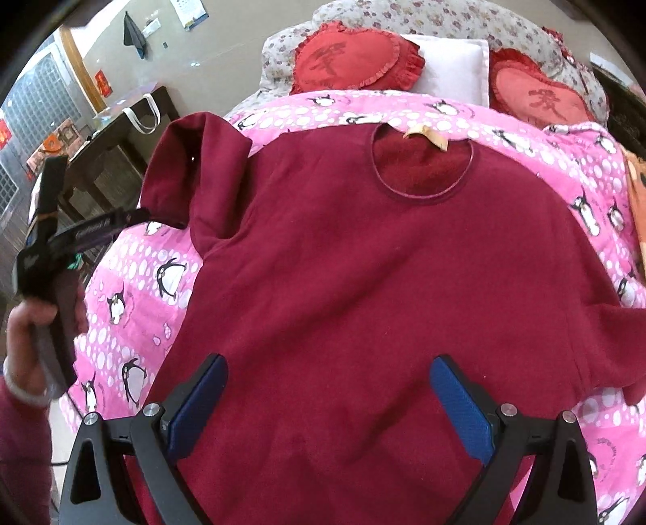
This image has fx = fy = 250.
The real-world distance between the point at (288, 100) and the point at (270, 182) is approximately 22.1 centimeters.
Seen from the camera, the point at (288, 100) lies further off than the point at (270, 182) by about 8.6 centimeters.
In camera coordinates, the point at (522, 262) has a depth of 13.6 centimeters.
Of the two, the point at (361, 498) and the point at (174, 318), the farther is the point at (174, 318).
